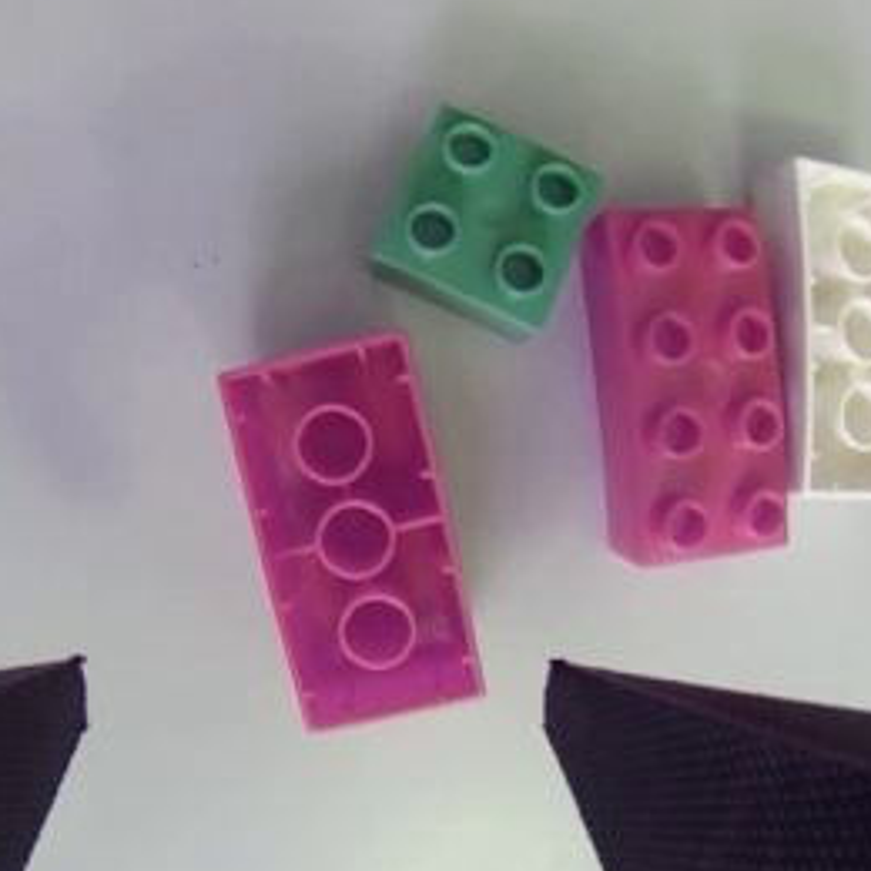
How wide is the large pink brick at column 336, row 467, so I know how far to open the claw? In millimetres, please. Roughly 32 mm.
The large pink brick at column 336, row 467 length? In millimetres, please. close to 62 mm
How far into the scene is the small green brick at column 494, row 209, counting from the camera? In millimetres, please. Depth: 120 mm.
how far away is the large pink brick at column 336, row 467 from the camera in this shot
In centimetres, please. About 12.4 cm from the camera.
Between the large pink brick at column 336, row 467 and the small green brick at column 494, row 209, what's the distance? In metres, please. About 0.051 m.
